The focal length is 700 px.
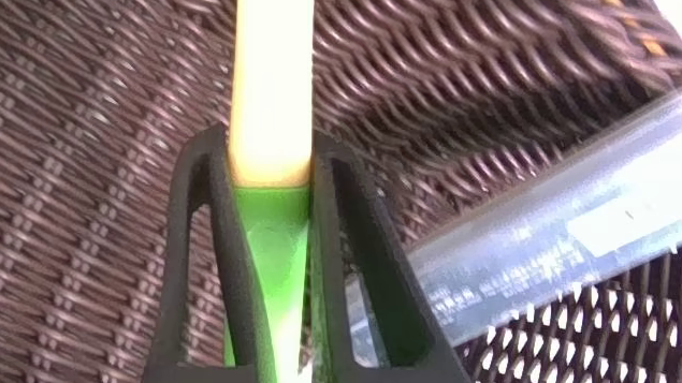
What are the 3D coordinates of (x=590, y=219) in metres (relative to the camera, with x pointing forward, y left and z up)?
(0.198, -0.064, -0.007)

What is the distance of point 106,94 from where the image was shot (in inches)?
7.77

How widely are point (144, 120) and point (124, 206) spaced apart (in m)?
0.027

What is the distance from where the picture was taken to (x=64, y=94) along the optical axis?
189 millimetres

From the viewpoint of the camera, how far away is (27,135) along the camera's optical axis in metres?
0.183

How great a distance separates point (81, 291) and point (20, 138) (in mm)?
48

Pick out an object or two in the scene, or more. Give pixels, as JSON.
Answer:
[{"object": "cream blade", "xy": [270, 56]}]

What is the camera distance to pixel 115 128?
199 millimetres

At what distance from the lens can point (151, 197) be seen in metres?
0.207

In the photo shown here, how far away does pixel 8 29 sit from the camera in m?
0.179

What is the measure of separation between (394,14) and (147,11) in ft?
0.244

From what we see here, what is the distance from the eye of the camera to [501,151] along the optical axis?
235mm

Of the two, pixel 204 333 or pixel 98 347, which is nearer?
pixel 98 347

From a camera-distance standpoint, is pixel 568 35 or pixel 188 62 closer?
pixel 568 35

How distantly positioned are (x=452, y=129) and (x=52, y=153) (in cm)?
12.6

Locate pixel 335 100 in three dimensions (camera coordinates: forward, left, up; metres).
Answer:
(0.239, 0.003, 0.031)

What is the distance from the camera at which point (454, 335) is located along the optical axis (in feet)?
0.738

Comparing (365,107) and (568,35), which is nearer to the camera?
(568,35)
